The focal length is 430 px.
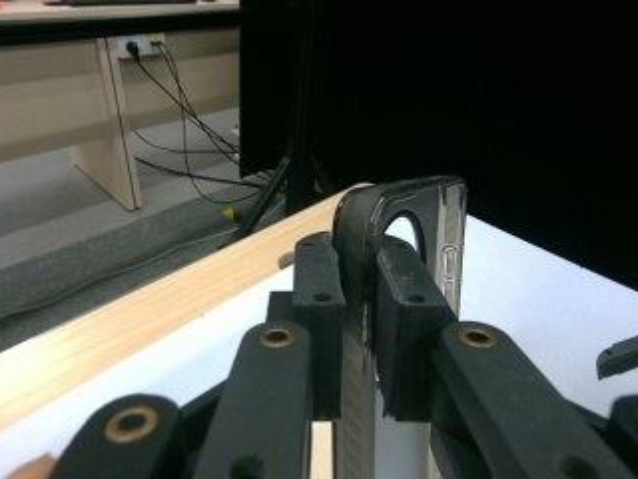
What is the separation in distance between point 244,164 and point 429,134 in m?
0.748

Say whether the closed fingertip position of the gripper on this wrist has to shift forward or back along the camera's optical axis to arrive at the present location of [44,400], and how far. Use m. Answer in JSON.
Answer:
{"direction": "forward", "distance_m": 0.253}

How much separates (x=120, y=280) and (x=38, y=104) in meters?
0.609

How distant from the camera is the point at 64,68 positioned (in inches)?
52.92

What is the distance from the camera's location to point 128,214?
5.697ft

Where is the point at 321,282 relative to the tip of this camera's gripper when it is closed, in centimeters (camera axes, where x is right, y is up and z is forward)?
(-0.8, -0.1, -2.8)

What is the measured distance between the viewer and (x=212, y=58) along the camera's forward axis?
5.470 ft

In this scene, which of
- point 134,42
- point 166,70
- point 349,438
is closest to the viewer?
point 349,438

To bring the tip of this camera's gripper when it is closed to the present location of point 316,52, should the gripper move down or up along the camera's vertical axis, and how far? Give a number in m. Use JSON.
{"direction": "up", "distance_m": 0.593}

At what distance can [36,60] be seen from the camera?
1.283m

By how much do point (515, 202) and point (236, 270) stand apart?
845 millimetres

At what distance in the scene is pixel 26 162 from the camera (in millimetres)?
2021

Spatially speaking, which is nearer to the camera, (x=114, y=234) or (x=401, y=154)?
(x=401, y=154)

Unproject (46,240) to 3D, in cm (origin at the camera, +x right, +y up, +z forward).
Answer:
(-99.7, -0.4, 156.7)

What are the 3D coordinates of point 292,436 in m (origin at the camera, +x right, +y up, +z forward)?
(-0.003, -0.023, 0.050)

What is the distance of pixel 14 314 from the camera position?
1277 mm

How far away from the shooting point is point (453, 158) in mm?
1183

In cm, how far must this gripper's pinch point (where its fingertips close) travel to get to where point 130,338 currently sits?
38.1

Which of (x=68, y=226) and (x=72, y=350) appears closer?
(x=72, y=350)

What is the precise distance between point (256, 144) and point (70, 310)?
830mm

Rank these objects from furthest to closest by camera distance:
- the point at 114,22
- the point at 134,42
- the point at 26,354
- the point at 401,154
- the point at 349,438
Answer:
the point at 134,42, the point at 401,154, the point at 114,22, the point at 26,354, the point at 349,438

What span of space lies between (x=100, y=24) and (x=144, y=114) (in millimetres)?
620

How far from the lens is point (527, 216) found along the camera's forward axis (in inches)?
43.09

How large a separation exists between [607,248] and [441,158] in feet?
1.504

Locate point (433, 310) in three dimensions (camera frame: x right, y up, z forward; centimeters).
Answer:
(2.0, -1.2, 7.4)

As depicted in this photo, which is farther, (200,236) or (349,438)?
(200,236)

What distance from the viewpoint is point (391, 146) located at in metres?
1.323
